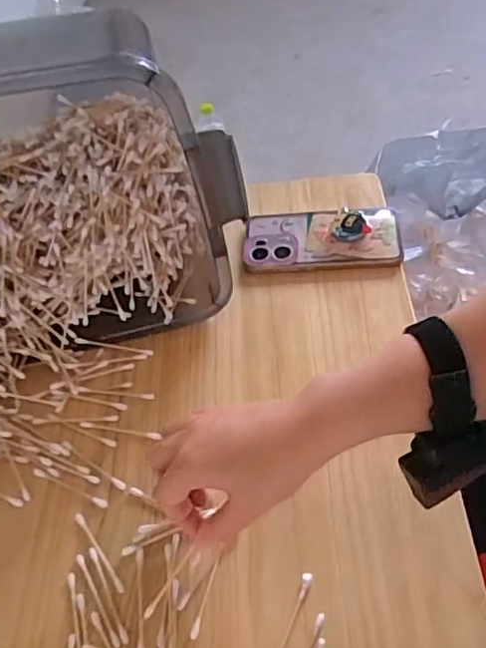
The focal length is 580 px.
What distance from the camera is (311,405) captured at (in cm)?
36.1

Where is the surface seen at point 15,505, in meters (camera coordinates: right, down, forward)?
(-0.172, 0.139, 0.486)

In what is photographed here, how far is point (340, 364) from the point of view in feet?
1.68

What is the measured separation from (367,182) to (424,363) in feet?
1.21

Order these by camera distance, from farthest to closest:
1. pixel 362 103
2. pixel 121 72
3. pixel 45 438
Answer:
pixel 362 103 > pixel 45 438 > pixel 121 72

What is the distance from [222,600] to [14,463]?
0.675 ft

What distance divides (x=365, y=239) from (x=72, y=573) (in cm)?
38.4

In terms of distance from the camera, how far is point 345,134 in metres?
1.70

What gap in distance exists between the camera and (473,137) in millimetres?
1121

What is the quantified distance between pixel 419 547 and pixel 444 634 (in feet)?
0.18

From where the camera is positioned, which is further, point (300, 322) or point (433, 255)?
point (433, 255)

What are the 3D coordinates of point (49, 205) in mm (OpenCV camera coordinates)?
(-167, -106, 533)

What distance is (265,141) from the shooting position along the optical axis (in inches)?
64.98

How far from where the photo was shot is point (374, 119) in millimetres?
1719

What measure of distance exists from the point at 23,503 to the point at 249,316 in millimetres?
240

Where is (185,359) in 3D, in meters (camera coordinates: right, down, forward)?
(-0.049, 0.030, 0.540)

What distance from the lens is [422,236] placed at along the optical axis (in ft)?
3.95

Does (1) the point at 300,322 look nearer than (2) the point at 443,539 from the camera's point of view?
No

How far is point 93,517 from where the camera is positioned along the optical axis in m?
0.47

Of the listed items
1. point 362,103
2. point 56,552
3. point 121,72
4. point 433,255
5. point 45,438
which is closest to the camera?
point 121,72

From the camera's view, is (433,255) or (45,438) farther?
(433,255)

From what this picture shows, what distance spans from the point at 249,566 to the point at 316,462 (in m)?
0.11

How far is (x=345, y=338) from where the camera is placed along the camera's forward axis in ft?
1.74
